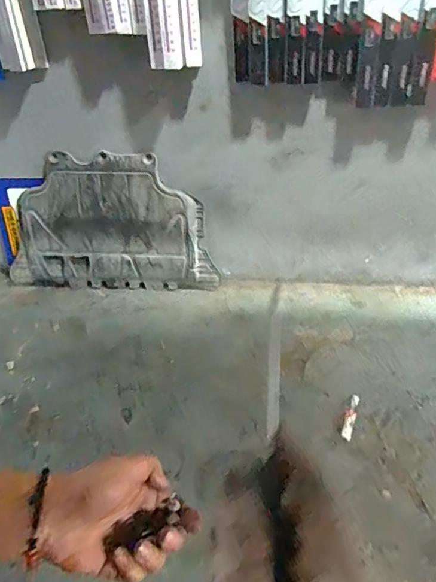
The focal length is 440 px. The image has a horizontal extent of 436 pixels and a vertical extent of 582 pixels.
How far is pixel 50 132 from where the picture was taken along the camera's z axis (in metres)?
1.991

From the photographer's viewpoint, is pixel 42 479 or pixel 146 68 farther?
pixel 146 68

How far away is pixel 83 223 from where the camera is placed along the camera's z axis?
2.205 meters

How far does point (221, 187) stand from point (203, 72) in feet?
1.800

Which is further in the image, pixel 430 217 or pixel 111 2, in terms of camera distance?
pixel 430 217

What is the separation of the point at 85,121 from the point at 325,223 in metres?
1.286

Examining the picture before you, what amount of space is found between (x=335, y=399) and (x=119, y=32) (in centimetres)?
169.0

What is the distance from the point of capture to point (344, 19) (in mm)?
1492

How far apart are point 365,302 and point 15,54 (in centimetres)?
202.6

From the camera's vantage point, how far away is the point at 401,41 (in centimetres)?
151.7

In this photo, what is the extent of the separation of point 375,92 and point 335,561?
1.620 m

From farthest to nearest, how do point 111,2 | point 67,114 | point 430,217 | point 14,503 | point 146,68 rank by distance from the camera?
point 430,217
point 67,114
point 146,68
point 111,2
point 14,503

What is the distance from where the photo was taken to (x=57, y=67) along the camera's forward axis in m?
1.755

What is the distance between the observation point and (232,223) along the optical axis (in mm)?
2203

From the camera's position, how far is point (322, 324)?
86.68 inches

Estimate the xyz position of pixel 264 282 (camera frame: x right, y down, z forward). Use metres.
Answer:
(0.251, -0.069, 2.408)

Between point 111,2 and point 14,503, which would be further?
point 111,2

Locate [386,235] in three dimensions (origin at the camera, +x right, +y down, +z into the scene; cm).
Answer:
(85.3, -29.3, 219.5)

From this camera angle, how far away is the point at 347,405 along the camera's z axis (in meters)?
1.835

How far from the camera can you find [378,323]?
2.183 metres

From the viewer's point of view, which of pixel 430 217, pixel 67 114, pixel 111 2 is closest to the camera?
pixel 111 2

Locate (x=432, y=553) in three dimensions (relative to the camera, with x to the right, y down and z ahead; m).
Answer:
(0.625, 0.728, 1.472)

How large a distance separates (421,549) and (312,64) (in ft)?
5.419
